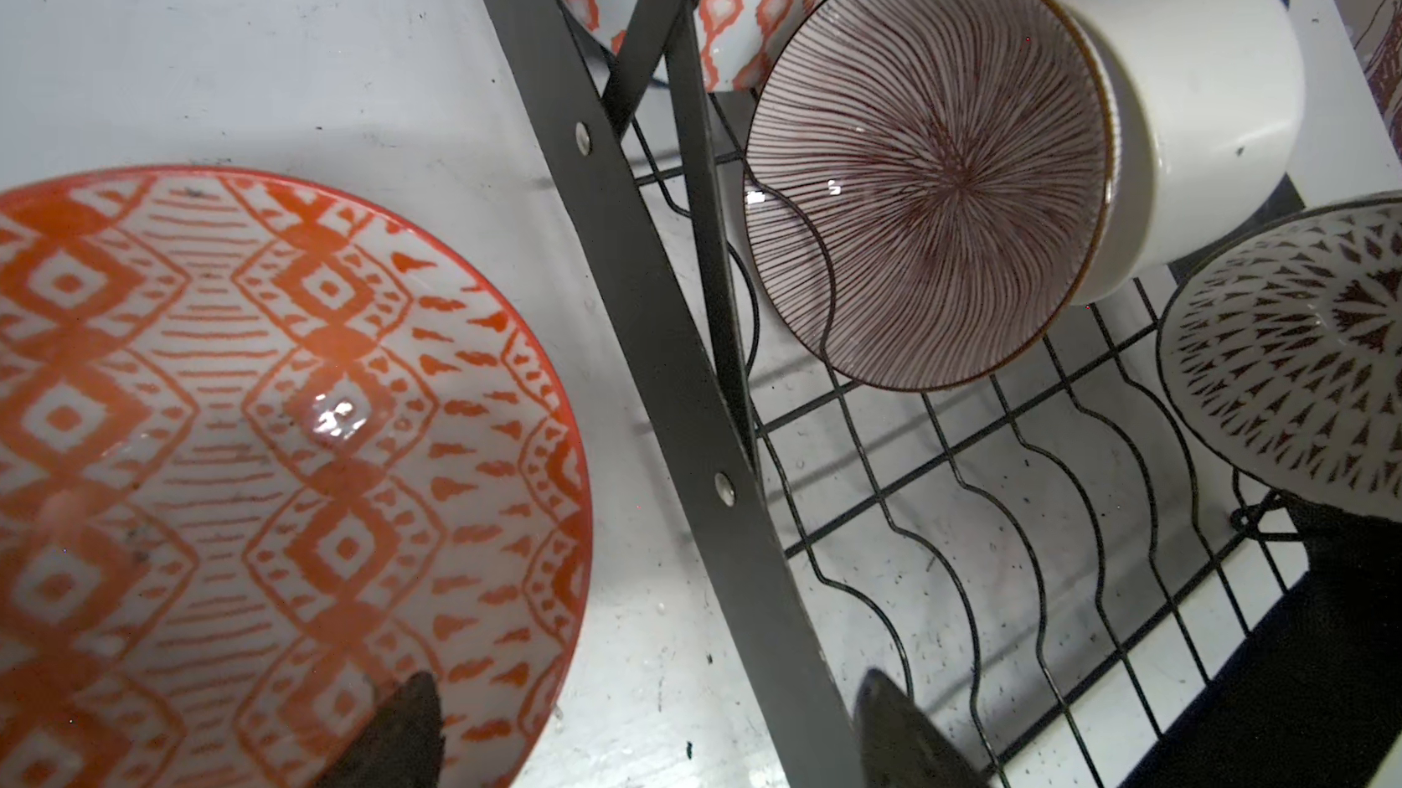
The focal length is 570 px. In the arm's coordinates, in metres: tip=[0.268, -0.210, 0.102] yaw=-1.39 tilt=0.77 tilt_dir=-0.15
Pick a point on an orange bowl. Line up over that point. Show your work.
Orange bowl: at (337, 417)
Spot straight below the gripper: (551, 621)
Error right in the image ≈ -0.060 m
Error up in the image ≈ 0.050 m
Image right, in the arm's axes = (cos(yaw), sin(yaw)) = (cos(-1.39), sin(-1.39)) = (0.180, -0.984)
Image up, in the arm's axes = (-sin(yaw), cos(yaw)) = (0.984, 0.180)
Move = error right * image right + error up * image up = -0.060 * (0.180, -0.984) + 0.050 * (0.984, 0.180) = (0.038, 0.068) m
Goal = tip + move = (0.268, -0.210) + (0.038, 0.068) = (0.306, -0.142) m
Distance to move = sqrt(0.038^2 + 0.068^2) = 0.078 m
Already lined up (within 0.02 m)? 0.078 >= 0.02, so no
